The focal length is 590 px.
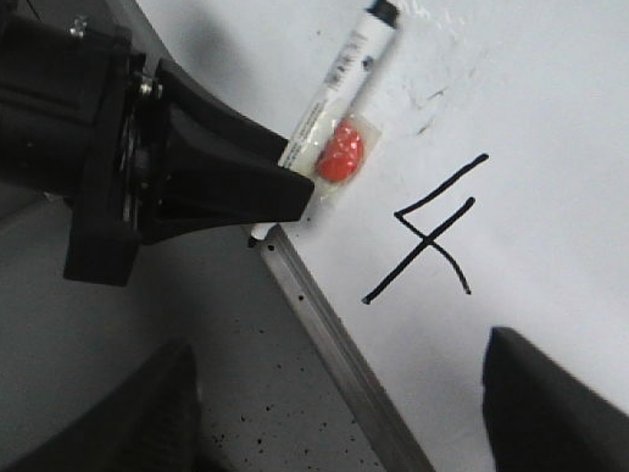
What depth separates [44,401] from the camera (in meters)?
1.250

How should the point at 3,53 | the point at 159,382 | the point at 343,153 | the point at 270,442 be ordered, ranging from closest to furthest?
the point at 159,382
the point at 3,53
the point at 343,153
the point at 270,442

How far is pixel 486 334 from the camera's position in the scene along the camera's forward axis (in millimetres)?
236

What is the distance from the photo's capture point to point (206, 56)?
344 millimetres

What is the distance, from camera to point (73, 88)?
0.671ft

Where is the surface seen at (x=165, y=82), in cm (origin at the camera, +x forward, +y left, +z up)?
(24.8, 6.1, 6.3)

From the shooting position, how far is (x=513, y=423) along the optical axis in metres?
0.097

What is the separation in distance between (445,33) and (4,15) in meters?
0.163

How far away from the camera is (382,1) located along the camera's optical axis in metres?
0.243

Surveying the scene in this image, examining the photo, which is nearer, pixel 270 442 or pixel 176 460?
pixel 176 460

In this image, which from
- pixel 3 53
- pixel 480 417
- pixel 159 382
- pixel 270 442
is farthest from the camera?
pixel 270 442

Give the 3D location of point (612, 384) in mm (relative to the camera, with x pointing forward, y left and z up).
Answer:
(207, -104, -52)

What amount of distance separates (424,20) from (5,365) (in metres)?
1.285

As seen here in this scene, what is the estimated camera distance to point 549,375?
92 mm

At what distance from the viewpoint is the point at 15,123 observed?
0.200 meters

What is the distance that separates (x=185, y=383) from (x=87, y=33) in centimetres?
15.9

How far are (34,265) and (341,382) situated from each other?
1.219 metres

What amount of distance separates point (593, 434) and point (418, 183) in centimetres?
18.6

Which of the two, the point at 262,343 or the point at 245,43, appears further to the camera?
the point at 262,343

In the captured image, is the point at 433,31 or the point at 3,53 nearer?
the point at 3,53

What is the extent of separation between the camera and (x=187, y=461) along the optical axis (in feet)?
0.346

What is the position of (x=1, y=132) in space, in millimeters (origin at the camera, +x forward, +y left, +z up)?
(201, 102, 34)

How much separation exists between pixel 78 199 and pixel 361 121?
0.440ft
